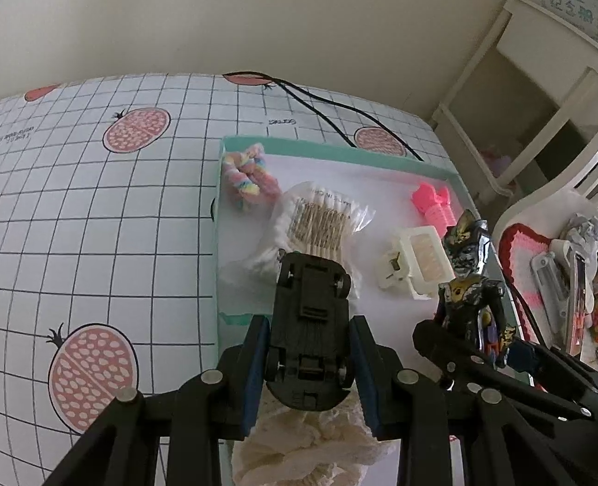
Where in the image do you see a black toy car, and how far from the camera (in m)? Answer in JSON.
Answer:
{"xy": [310, 327], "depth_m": 0.108}

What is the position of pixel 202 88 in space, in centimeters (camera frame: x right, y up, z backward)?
(-10.7, 17.0, -26.7)

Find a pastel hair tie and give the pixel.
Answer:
[245, 174]

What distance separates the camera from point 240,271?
0.181 metres

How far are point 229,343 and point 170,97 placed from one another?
248 mm

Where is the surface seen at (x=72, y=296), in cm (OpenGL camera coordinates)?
(-14.5, -3.3, -13.7)

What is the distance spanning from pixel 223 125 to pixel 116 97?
0.443 feet

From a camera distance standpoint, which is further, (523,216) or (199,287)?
(523,216)

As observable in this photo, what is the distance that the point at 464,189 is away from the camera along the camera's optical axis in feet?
0.831

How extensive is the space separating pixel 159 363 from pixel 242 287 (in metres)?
0.070

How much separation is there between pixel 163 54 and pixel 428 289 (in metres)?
0.428

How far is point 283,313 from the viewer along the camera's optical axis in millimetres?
110

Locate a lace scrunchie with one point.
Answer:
[303,466]

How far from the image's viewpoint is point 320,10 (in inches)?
11.50

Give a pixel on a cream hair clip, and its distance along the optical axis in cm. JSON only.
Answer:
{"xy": [418, 257], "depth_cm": 19.5}

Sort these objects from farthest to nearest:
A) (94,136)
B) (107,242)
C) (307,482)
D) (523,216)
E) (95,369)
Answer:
(523,216) → (94,136) → (107,242) → (95,369) → (307,482)

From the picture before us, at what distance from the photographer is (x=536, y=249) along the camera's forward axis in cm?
30.3

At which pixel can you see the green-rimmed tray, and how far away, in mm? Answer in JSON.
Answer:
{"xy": [335, 148], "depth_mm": 226}

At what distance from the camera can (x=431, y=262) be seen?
0.634 ft

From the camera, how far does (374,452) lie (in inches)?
3.96

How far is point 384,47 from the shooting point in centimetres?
35.1

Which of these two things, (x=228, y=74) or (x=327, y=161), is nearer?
(x=327, y=161)
